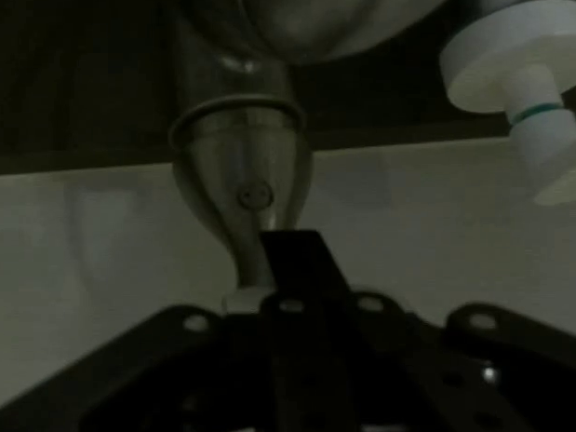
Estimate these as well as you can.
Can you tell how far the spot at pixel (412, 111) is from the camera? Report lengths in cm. Approximately 35.3 centimeters.
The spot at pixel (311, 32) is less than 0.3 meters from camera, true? Yes.
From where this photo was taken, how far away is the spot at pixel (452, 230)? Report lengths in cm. Approximately 36.6 centimeters.
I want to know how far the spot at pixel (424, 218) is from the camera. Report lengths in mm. Approximately 365 millimeters.
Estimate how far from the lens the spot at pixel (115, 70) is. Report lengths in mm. Approximately 341 millimeters.
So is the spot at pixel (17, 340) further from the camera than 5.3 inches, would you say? Yes.
